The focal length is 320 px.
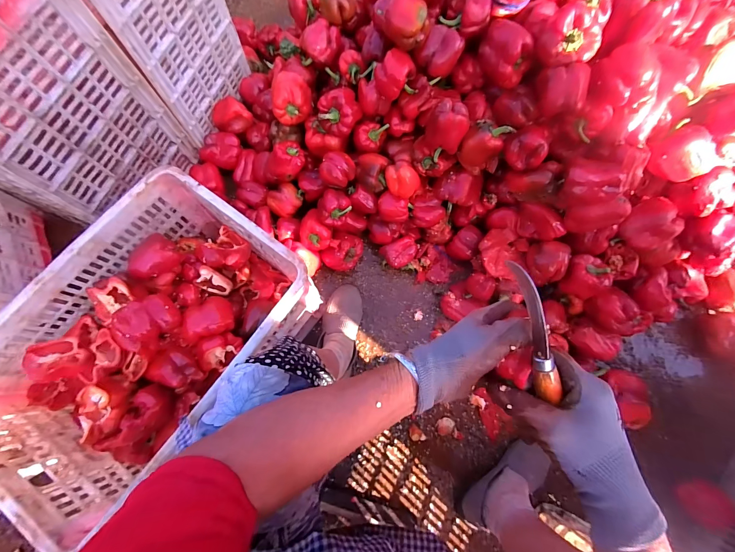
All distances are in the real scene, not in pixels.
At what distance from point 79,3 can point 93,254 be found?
39.6cm

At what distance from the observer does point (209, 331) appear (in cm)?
61.8

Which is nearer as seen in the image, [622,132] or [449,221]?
[622,132]

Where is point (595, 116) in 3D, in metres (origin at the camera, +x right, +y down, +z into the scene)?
(0.431, -0.300, 0.610)

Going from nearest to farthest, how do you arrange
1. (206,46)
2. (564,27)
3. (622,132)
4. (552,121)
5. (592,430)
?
(592,430) < (564,27) < (622,132) < (552,121) < (206,46)

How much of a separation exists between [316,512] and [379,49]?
0.809 metres

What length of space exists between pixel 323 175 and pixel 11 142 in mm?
504

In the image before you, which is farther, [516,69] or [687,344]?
[687,344]

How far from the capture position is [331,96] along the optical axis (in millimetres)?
681

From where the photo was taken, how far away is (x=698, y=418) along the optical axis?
0.766 m

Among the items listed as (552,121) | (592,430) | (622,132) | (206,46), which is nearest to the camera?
(592,430)

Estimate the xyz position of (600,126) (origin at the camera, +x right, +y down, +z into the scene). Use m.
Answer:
(0.445, -0.286, 0.617)

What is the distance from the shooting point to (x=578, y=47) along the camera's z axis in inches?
22.06

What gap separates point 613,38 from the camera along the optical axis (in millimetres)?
582

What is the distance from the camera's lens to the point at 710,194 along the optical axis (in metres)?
0.622

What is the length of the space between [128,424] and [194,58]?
781 mm

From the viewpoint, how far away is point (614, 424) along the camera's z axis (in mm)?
262

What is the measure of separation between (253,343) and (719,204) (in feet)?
2.990

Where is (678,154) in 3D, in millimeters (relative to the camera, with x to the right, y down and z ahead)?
(574, -224, 596)

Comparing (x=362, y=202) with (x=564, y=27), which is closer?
(x=564, y=27)

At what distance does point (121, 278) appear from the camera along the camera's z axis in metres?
0.592

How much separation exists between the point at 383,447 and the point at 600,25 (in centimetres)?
92.0

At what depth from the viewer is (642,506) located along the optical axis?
9.52 inches
